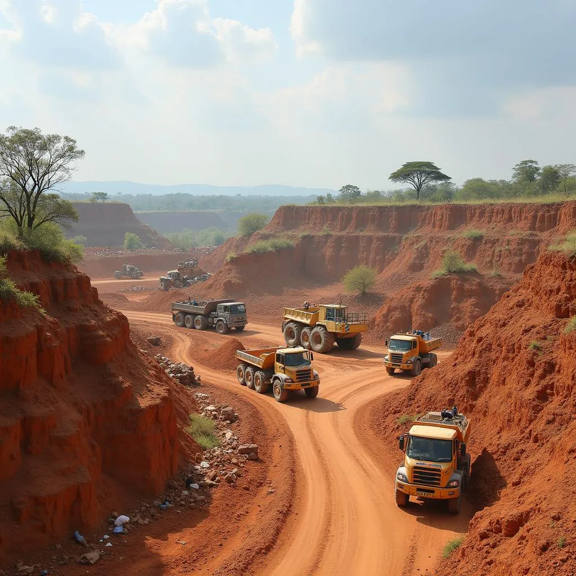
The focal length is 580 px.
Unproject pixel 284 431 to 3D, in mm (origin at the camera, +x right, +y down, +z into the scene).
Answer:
(-109, 5083, 20344)

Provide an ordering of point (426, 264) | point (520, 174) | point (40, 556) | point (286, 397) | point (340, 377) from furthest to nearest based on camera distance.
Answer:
point (520, 174)
point (426, 264)
point (340, 377)
point (286, 397)
point (40, 556)

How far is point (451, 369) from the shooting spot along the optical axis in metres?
20.1

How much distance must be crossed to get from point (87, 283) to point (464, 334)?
44.1 feet

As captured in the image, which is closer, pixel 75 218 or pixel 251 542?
pixel 251 542

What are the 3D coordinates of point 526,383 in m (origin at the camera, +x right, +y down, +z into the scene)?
(6.53, 2.61, 15.73)

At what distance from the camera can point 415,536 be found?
43.1 feet

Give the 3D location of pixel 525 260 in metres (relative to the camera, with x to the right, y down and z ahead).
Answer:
(17.34, -2.03, 41.97)

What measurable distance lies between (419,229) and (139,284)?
3191 centimetres

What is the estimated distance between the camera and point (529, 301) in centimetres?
1862

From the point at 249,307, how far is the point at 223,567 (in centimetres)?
3820

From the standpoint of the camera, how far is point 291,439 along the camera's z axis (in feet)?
64.3

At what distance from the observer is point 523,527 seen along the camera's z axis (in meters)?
10.3

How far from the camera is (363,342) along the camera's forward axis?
37.4 metres

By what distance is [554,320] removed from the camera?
16609mm

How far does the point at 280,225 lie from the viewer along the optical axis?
68125 mm

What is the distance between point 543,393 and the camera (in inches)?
588

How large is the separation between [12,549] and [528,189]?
60.9m

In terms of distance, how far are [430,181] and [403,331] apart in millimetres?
38643

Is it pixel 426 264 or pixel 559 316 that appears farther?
pixel 426 264

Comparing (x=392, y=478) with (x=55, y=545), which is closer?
(x=55, y=545)

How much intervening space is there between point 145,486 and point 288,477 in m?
4.17

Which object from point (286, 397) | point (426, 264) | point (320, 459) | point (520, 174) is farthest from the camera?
point (520, 174)
